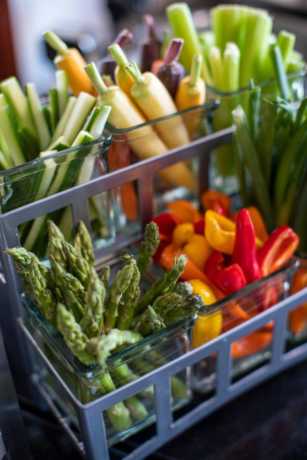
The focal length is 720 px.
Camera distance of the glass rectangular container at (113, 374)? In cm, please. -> Approx. 56.4 centimeters
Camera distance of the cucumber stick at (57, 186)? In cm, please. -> Approx. 60.9 centimeters
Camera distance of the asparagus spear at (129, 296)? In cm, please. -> Approx. 56.9 centimeters
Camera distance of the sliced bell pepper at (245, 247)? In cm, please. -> Approx. 61.5 centimeters
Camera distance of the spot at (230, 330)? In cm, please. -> Approx. 62.7 centimeters
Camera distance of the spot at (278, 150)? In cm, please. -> Approx. 68.7 centimeters
